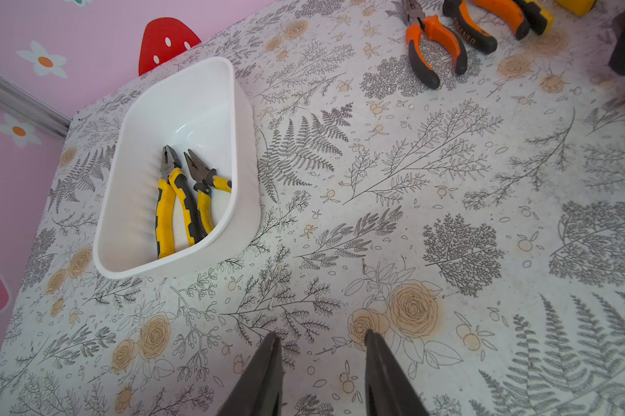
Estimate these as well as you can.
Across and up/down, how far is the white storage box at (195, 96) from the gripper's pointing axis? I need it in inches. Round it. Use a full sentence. To center the white storage box at (195, 96) on the tool axis, the gripper moves 7 inches to the left and 2 inches up.
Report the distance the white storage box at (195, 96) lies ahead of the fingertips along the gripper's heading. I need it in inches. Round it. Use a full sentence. The approach depth from the fingertips to the white storage box at (195, 96) is about 12 inches.
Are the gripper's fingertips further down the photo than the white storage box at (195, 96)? Yes.
